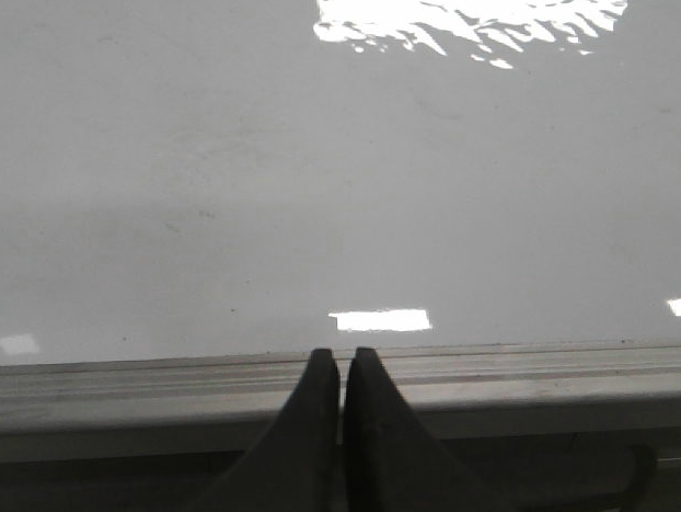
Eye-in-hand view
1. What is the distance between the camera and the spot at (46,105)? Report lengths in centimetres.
The spot at (46,105) lies at roughly 17.5 cm from the camera.
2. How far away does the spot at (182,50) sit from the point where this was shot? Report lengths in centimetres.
Measured from the camera, the spot at (182,50) is 18.4 cm away.
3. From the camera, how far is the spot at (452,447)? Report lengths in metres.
From the lens, the spot at (452,447) is about 0.193 m away.
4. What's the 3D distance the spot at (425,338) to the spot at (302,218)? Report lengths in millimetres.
Between the spot at (425,338) and the spot at (302,218), the distance is 58 mm.
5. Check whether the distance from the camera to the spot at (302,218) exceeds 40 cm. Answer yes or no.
no
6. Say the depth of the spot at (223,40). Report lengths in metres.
The estimated depth of the spot at (223,40) from the camera is 0.181 m.
